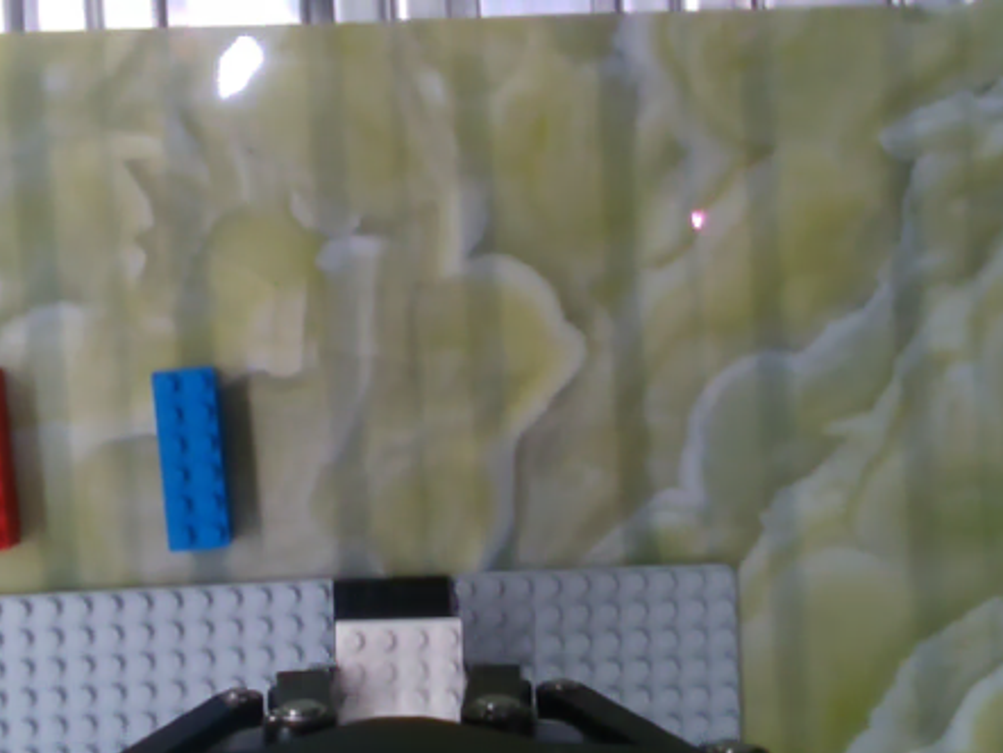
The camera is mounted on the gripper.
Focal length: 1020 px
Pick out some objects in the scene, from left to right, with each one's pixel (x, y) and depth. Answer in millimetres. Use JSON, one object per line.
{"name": "blue lego brick", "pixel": [187, 402], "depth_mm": 272}
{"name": "black lego brick", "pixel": [398, 597], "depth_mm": 276}

